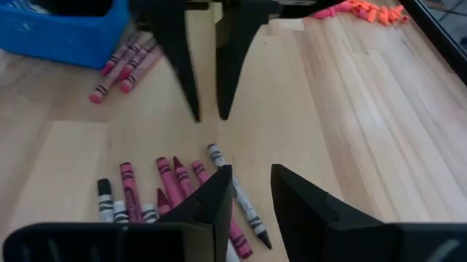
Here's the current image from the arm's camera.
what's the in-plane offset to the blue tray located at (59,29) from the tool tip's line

Before approaching the blue tray located at (59,29), the arm must first move 5.8in to the left and 2.6in up.

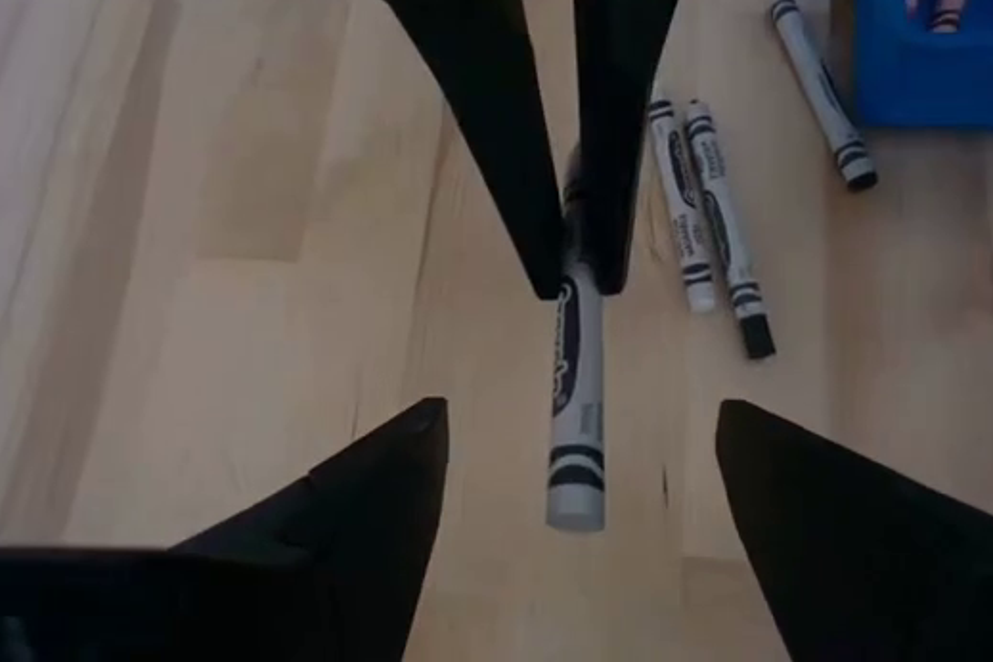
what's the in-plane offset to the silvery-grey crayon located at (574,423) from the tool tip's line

Before approaching the silvery-grey crayon, the arm must first move 0.1in to the left and 0.3in up.

